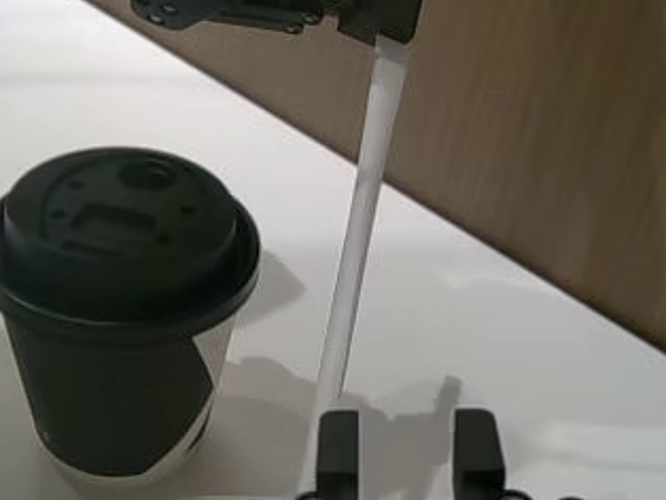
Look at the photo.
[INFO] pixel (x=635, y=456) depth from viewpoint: 36.2 centimeters
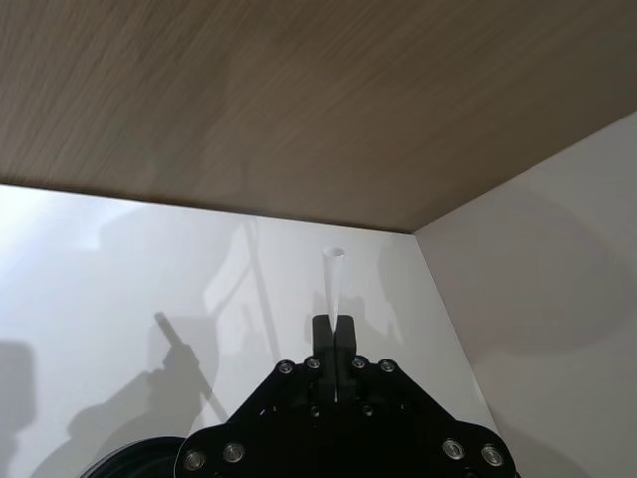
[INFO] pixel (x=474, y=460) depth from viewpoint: 11.4 centimeters
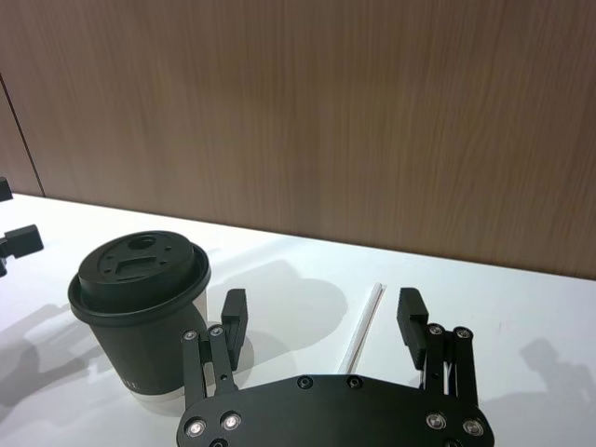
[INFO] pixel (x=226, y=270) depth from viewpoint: 41.3 centimeters
